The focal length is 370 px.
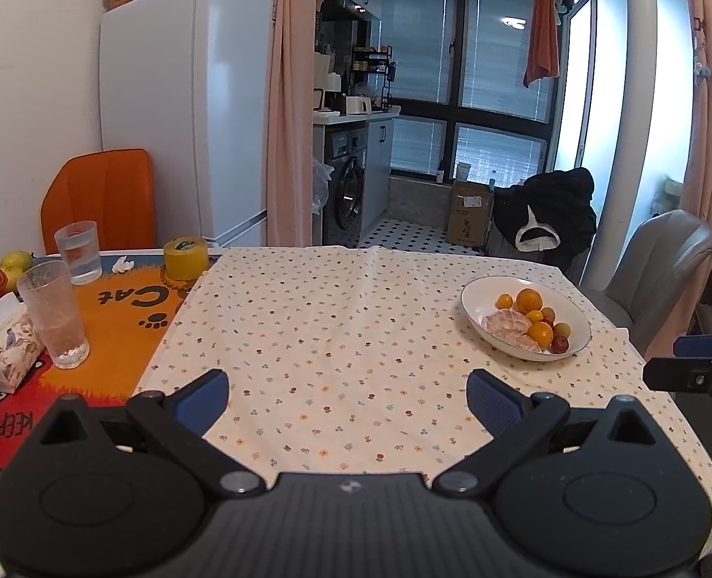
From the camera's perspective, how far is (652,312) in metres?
0.946

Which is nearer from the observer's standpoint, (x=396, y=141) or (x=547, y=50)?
(x=547, y=50)

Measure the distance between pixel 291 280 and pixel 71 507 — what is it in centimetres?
58.1

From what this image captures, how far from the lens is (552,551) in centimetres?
3.9

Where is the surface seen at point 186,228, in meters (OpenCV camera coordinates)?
(-0.548, -0.195, 1.111)

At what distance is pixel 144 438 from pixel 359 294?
0.505m

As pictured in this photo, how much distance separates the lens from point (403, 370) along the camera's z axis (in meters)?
0.445

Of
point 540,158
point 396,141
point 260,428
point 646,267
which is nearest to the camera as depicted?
point 260,428

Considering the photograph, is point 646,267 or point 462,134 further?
point 462,134

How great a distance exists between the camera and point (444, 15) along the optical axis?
2.356m

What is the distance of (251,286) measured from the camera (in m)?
0.588

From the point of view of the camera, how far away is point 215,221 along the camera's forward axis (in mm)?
1105

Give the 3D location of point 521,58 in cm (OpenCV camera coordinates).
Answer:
(130.2, -178.8, 228.5)

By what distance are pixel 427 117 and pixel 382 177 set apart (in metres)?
0.660

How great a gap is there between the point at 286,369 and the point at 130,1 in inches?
51.08

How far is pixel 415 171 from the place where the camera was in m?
3.026

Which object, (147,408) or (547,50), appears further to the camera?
(547,50)

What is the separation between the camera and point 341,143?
187.2cm

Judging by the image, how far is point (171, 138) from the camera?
3.239ft

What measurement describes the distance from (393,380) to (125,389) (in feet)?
1.052

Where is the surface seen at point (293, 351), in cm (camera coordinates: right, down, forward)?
(-7.8, 7.8, 45.9)

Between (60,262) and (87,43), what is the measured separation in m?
1.132

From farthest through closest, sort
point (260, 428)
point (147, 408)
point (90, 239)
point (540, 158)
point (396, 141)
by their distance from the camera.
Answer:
point (396, 141), point (540, 158), point (90, 239), point (260, 428), point (147, 408)
